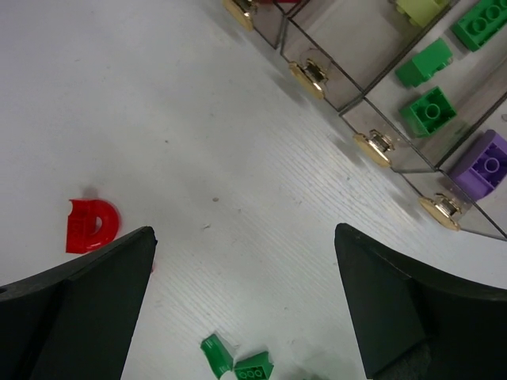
> Which way must you shift to be aligned with the purple brick near (479, 170): left or right?
[1] right
[2] left
1
> Horizontally speaking, is the green brick near (432, 111) right of the tool tip?
[1] Yes
[2] No
1
